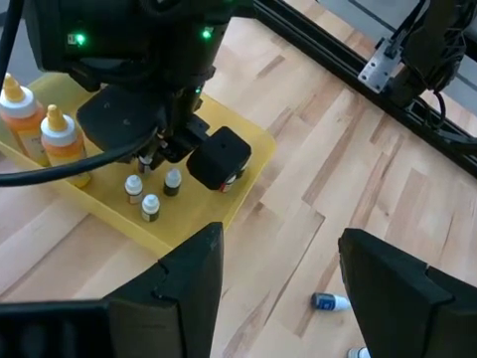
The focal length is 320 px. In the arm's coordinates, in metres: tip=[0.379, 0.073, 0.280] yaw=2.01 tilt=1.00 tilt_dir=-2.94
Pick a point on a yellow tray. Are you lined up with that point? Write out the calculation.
Yellow tray: pixel (199, 207)
Spot straight below the gripper: (176, 347)
Offset right in the picture: about 0.005 m
Offset up in the picture: about 0.154 m
Picture right, in the arm's axes = (cos(yaw), sin(yaw)) = (cos(2.01), sin(2.01)) = (-0.425, 0.905)
Picture up, in the arm's axes = (-sin(yaw), cos(yaw)) = (-0.905, -0.425)
Move = offset right * picture right + offset up * picture up = 0.005 * (-0.425, 0.905) + 0.154 * (-0.905, -0.425) = (-0.141, -0.061) m
Target = tip + move = (0.379, 0.073) + (-0.141, -0.061) = (0.238, 0.012) m
Distance to move = sqrt((-0.141)^2 + (-0.061)^2) = 0.154 m
Lined up (within 0.02 m)? 0.154 >= 0.02, so no
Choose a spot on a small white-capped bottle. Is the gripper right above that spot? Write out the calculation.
Small white-capped bottle: pixel (132, 182)
Spot straight below the gripper: (176, 347)
Offset right in the picture: about -0.072 m
Offset up in the picture: about 0.147 m
Picture right, in the arm's axes = (cos(yaw), sin(yaw)) = (cos(2.01), sin(2.01)) = (-0.425, 0.905)
Picture up, in the arm's axes = (-sin(yaw), cos(yaw)) = (-0.905, -0.425)
Move = offset right * picture right + offset up * picture up = -0.072 * (-0.425, 0.905) + 0.147 * (-0.905, -0.425) = (-0.102, -0.128) m
Target = tip + move = (0.379, 0.073) + (-0.102, -0.128) = (0.277, -0.055) m
Distance to move = sqrt((-0.102)^2 + (-0.128)^2) = 0.164 m
Lined up (within 0.02 m)? 0.164 >= 0.02, so no
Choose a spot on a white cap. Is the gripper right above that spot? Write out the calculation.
White cap: pixel (150, 204)
Spot straight below the gripper: (176, 347)
Offset right in the picture: about -0.051 m
Offset up in the picture: about 0.127 m
Picture right, in the arm's axes = (cos(yaw), sin(yaw)) = (cos(2.01), sin(2.01)) = (-0.425, 0.905)
Picture up, in the arm's axes = (-sin(yaw), cos(yaw)) = (-0.905, -0.425)
Move = offset right * picture right + offset up * picture up = -0.051 * (-0.425, 0.905) + 0.127 * (-0.905, -0.425) = (-0.093, -0.100) m
Target = tip + move = (0.379, 0.073) + (-0.093, -0.100) = (0.286, -0.027) m
Distance to move = sqrt((-0.093)^2 + (-0.100)^2) = 0.137 m
Lined up (within 0.02 m)? 0.137 >= 0.02, so no
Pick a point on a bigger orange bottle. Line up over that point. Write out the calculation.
Bigger orange bottle: pixel (22, 112)
Spot straight below the gripper: (176, 347)
Offset right in the picture: about -0.175 m
Offset up in the picture: about 0.170 m
Picture right, in the arm's axes = (cos(yaw), sin(yaw)) = (cos(2.01), sin(2.01)) = (-0.425, 0.905)
Picture up, in the arm's axes = (-sin(yaw), cos(yaw)) = (-0.905, -0.425)
Move = offset right * picture right + offset up * picture up = -0.175 * (-0.425, 0.905) + 0.170 * (-0.905, -0.425) = (-0.079, -0.231) m
Target = tip + move = (0.379, 0.073) + (-0.079, -0.231) = (0.300, -0.158) m
Distance to move = sqrt((-0.079)^2 + (-0.231)^2) = 0.244 m
Lined up already (within 0.02 m)? 0.244 >= 0.02, so no
